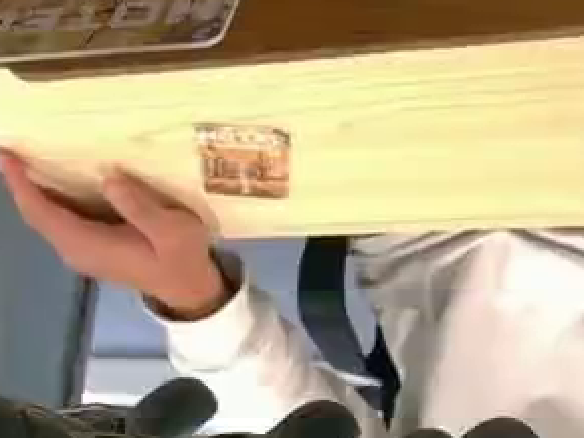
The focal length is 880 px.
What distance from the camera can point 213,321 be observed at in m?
0.634

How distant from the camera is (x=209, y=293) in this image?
62.6 centimetres

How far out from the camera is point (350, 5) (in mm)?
189

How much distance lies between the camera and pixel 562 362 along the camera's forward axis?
34.28 inches

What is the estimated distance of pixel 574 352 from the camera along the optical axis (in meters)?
0.870

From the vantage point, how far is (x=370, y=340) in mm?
1095

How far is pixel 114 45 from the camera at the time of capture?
149mm

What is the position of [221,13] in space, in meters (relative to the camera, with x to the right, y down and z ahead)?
(-0.012, -0.035, 0.148)

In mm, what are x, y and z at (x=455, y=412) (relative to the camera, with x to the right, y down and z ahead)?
(169, 200, 895)

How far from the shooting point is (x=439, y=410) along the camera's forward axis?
902 mm

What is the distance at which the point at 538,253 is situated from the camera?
0.876 m
